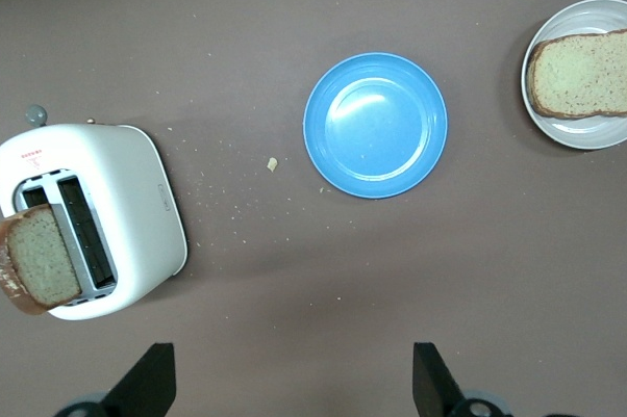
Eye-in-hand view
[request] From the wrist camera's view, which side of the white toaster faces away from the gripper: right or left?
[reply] left
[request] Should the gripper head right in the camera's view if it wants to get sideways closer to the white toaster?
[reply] no
